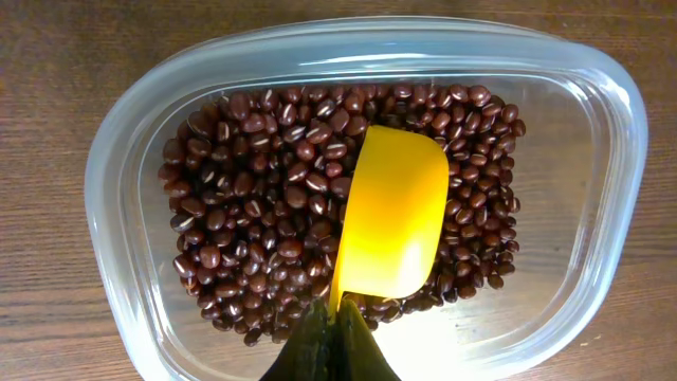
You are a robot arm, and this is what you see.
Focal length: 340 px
Q: Do you have the yellow scoop in sight?
A: yep
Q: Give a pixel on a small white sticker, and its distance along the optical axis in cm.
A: This image doesn't seem to have a small white sticker in it.
